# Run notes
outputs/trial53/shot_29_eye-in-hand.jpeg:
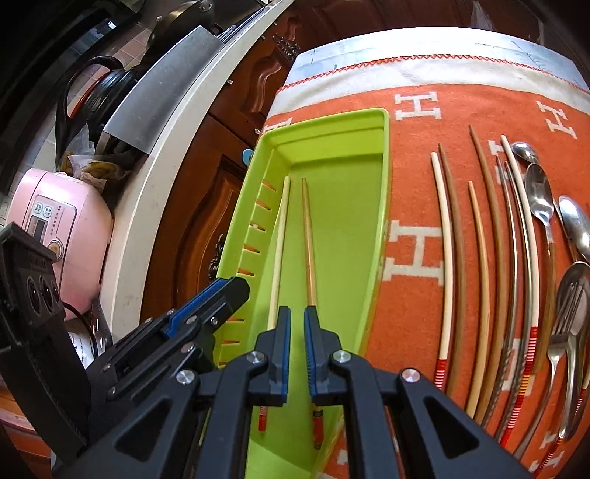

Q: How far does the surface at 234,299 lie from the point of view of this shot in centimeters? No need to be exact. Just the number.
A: 14
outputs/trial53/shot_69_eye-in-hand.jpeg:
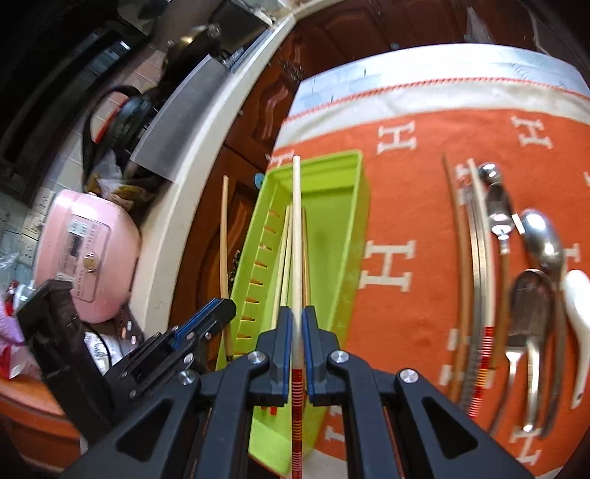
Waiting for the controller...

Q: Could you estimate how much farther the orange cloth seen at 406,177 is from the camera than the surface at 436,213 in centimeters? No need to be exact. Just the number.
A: 3
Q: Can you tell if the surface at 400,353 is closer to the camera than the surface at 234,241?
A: Yes.
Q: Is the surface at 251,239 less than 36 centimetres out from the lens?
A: Yes.
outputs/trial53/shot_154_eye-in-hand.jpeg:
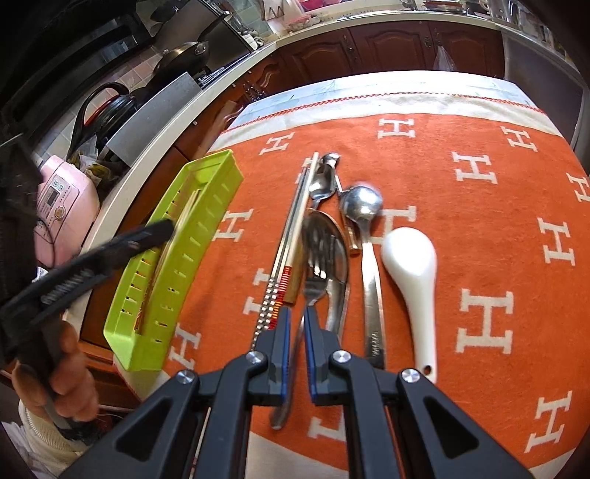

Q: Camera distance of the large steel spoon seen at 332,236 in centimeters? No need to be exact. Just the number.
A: 16
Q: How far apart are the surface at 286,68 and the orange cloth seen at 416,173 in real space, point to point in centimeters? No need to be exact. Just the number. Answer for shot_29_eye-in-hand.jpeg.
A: 56
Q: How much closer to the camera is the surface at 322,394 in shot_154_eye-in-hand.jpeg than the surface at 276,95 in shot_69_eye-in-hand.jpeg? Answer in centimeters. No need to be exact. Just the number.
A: 43
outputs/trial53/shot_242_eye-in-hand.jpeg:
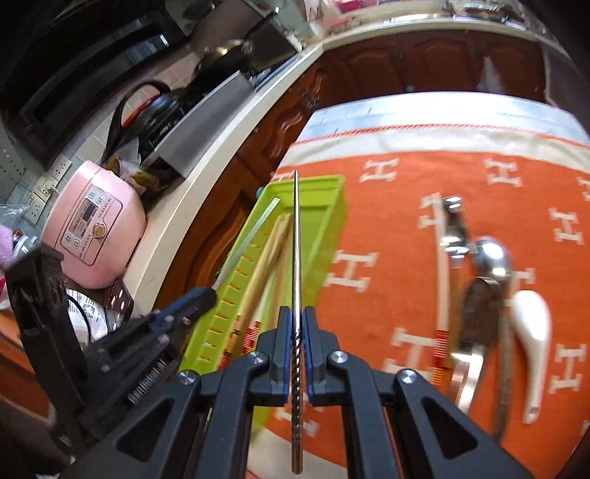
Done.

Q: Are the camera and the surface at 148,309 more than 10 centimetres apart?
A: Yes.
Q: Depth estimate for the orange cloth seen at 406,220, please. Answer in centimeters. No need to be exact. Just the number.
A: 22
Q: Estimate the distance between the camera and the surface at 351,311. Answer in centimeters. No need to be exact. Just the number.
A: 21
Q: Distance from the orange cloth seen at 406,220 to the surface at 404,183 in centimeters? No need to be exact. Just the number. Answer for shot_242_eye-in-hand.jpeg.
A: 6
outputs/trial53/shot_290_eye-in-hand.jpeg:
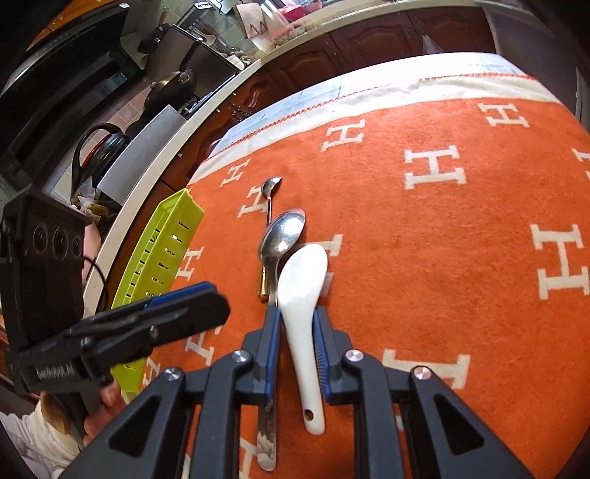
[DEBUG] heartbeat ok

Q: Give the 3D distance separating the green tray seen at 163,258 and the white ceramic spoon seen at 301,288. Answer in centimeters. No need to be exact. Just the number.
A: 21
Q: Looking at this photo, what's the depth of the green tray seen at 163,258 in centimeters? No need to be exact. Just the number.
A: 25
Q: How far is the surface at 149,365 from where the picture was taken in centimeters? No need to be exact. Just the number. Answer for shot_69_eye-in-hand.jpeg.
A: 13
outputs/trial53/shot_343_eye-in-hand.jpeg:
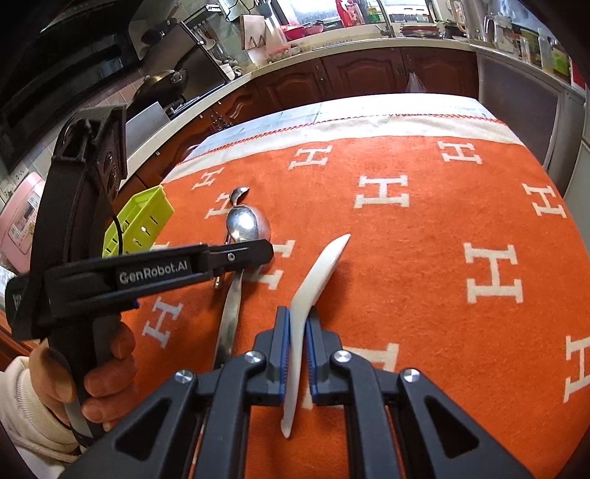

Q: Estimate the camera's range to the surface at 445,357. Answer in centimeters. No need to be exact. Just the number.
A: 9
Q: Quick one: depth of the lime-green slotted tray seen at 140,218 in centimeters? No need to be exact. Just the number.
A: 25
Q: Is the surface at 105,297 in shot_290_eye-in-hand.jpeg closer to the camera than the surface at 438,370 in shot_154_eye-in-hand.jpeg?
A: No.
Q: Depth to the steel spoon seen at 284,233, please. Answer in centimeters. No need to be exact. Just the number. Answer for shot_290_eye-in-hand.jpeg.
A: 17
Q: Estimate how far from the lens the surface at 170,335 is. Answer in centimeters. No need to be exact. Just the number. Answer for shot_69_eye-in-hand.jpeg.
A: 15
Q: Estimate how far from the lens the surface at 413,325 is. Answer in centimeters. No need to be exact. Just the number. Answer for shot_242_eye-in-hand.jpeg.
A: 17
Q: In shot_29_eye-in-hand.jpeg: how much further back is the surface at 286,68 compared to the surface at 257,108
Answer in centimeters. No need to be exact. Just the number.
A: 7
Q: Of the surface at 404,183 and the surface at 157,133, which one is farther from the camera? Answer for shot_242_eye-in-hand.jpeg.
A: surface at 157,133
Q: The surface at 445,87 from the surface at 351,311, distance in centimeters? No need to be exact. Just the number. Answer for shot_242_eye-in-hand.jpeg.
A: 112
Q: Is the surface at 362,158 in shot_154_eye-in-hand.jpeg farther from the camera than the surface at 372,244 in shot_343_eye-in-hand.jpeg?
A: Yes.
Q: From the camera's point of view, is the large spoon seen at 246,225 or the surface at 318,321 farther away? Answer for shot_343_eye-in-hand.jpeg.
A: large spoon seen at 246,225
